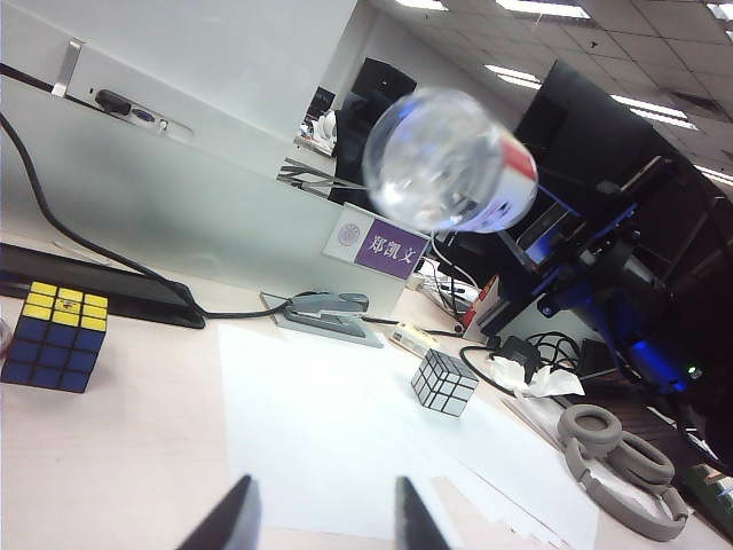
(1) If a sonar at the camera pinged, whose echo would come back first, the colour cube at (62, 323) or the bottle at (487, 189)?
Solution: the bottle
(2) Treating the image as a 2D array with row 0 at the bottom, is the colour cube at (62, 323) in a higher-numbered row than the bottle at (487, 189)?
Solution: no
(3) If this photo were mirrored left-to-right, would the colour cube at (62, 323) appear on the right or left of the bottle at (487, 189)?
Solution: right
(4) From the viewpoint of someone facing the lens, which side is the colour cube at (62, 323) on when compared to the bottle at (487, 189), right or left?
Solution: right
